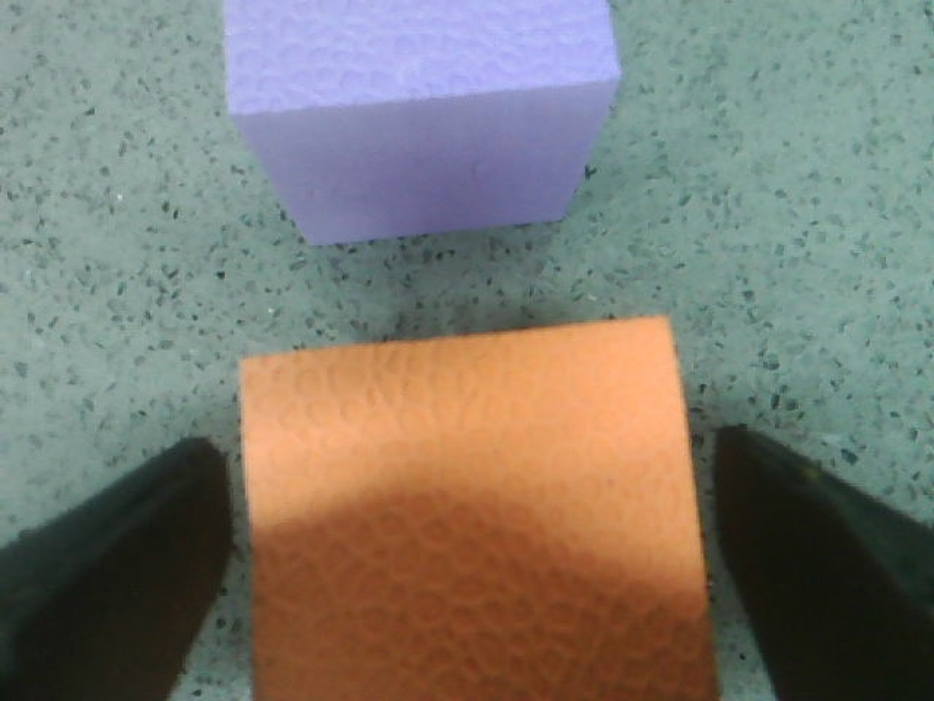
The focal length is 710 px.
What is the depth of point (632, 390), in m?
0.10
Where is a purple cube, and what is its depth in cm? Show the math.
Location: (397, 117)
Endpoints: (235, 121), (601, 121)
Size in pixels = 601 - 235 = 366 px
Actual size ≈ 6.0 cm
Distance from the camera = focal length × actual size / size in pixels = 710 × 6.0 / 366 = 11.6 cm
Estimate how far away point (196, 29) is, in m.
0.18
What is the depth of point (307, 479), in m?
0.09
